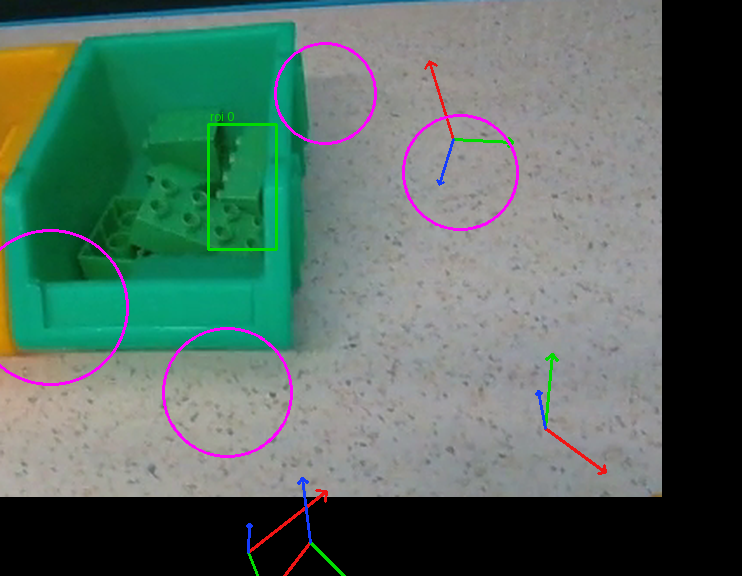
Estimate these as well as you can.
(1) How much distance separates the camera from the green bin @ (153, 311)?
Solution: 277 mm.
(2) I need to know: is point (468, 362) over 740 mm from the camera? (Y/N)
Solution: N.
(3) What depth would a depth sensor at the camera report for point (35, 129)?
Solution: 312 mm.
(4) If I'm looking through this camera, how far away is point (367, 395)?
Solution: 289 mm.
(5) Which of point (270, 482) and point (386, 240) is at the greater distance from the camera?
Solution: Point (386, 240) is farther.
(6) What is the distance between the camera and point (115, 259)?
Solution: It's 319 mm away.
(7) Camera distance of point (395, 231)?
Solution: 361 mm from the camera.
